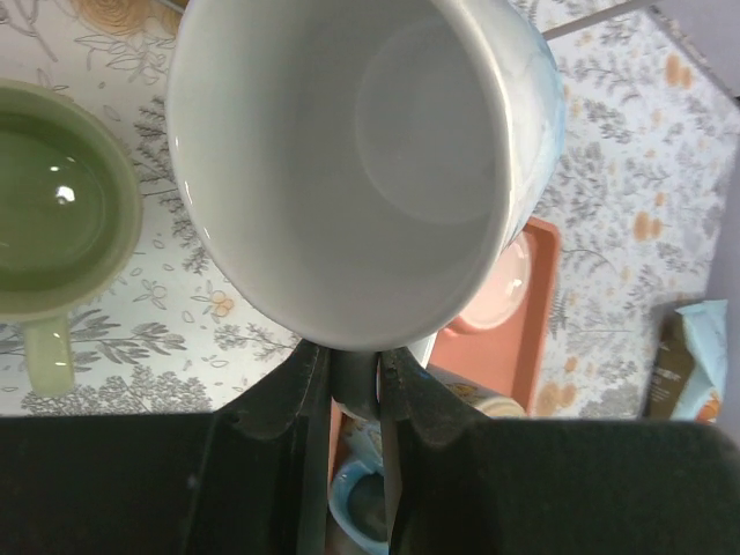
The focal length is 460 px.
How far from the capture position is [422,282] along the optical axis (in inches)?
4.82

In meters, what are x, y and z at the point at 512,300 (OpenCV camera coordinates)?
(0.099, 0.012, 0.294)

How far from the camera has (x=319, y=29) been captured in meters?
0.12

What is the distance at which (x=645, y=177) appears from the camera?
573 millimetres

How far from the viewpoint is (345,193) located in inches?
5.90

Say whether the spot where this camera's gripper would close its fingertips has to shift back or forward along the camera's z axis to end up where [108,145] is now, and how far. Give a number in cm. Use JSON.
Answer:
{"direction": "forward", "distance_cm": 3.0}

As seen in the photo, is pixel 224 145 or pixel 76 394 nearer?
pixel 224 145

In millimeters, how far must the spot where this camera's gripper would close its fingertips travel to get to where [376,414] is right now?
30

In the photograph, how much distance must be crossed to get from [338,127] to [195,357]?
0.20 m

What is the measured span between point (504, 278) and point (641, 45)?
0.44 m

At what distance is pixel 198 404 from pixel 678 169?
673 mm

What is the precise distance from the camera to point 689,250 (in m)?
0.67

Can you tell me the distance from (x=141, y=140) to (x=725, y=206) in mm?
849

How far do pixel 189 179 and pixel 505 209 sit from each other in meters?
0.08

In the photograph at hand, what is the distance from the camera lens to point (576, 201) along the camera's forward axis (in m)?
0.50

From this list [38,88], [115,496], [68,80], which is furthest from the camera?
[68,80]

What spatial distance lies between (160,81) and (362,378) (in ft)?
0.76

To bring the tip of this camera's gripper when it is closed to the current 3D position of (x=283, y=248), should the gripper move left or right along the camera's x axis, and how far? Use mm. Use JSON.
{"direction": "left", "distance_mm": 20}

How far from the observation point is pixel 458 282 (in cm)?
9.1

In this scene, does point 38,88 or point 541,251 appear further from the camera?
point 541,251

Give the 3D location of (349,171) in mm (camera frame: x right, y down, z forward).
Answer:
(-4, -37, 154)

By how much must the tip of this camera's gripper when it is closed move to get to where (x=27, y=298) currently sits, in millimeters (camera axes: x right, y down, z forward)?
(-131, -11, 29)

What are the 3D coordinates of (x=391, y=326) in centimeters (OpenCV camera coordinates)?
(0.7, 1.0, 10.5)

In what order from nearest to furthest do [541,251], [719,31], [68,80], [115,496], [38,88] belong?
[115,496]
[38,88]
[68,80]
[541,251]
[719,31]

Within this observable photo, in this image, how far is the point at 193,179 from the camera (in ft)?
0.38

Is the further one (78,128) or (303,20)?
(78,128)

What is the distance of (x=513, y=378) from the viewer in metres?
0.45
